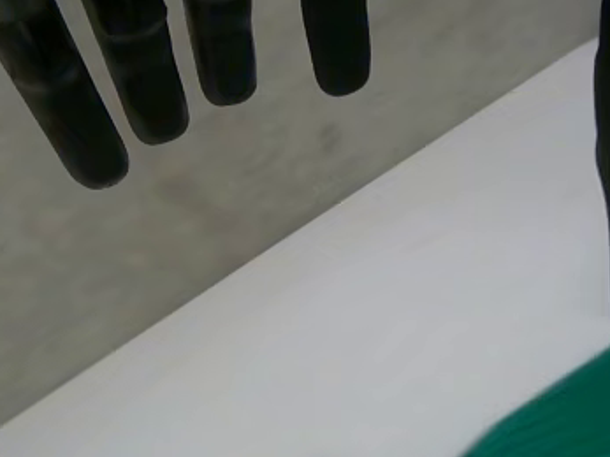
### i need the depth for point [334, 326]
585 millimetres

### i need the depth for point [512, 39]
909 millimetres

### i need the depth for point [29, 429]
628 millimetres

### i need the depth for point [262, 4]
758 millimetres

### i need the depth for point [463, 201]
700 millimetres

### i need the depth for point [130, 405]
586 millimetres

